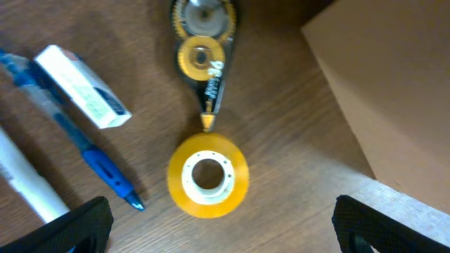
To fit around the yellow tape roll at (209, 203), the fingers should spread 5.3 cm.
